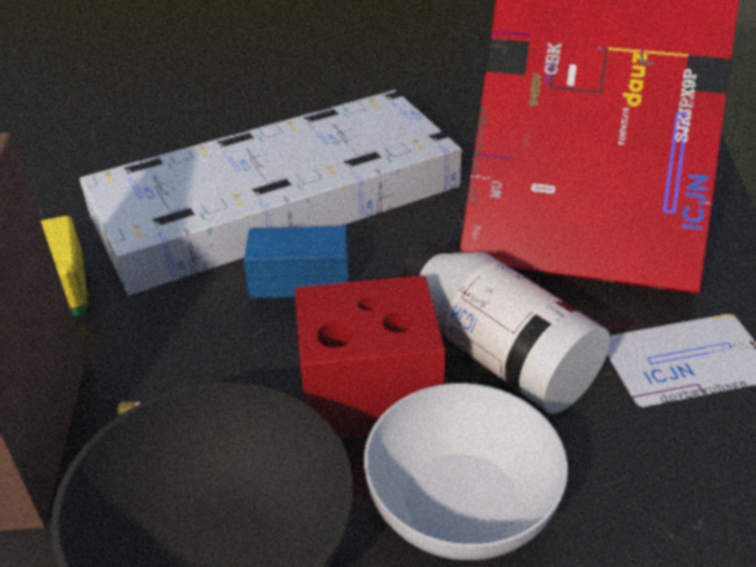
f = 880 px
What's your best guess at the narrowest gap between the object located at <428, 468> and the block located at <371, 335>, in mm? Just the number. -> 4
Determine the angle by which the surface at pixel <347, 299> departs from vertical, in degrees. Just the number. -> 90
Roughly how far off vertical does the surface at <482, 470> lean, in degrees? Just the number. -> 90
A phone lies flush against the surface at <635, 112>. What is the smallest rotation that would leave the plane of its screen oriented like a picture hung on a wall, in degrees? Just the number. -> 44
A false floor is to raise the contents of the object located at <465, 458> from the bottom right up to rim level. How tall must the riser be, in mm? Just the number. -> 31
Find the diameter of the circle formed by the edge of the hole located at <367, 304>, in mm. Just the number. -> 10
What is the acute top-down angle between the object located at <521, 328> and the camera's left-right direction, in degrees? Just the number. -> 49
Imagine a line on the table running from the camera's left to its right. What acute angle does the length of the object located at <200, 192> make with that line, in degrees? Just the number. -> 28
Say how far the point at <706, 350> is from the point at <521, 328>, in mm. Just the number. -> 126
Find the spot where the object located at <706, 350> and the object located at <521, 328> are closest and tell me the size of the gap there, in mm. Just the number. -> 19
